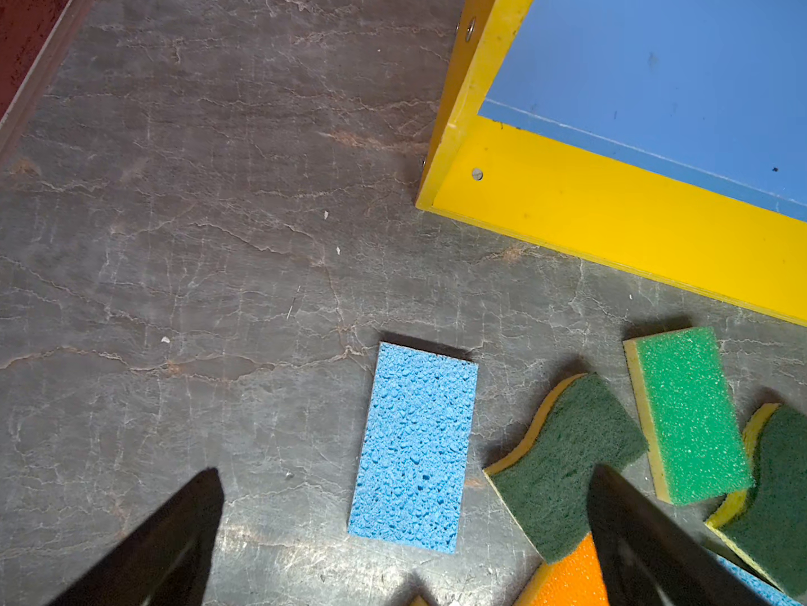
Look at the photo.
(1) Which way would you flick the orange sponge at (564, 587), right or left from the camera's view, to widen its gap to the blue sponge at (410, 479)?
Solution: right
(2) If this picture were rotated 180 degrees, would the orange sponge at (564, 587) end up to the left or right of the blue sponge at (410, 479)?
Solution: left
